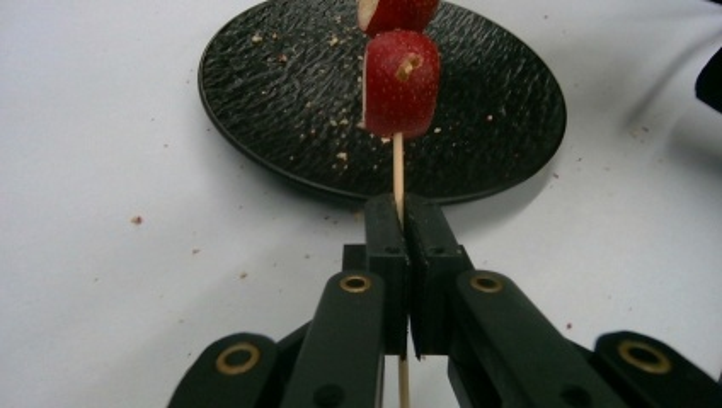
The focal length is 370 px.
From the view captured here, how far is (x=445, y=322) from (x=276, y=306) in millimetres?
85

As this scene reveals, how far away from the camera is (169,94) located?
21.8 cm

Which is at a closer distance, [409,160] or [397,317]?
[397,317]

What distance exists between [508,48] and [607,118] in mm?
80

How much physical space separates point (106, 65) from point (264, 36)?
100 millimetres

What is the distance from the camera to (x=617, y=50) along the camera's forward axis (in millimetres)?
304

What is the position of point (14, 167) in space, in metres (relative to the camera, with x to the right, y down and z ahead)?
(-0.165, -0.018, 0.175)

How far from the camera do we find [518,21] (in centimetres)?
32.2

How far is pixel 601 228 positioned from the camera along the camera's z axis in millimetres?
184

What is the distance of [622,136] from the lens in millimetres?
232

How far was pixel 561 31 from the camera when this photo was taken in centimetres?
31.6

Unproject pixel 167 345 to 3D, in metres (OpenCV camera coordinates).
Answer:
(-0.070, 0.051, 0.132)

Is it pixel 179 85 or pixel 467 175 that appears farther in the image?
pixel 179 85

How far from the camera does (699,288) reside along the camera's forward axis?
0.167 meters

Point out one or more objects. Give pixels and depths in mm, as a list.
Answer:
- black plate (281,102): 202 mm

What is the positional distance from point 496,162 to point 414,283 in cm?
11.9

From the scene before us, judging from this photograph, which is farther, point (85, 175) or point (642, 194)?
point (642, 194)

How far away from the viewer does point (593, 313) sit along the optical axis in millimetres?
154
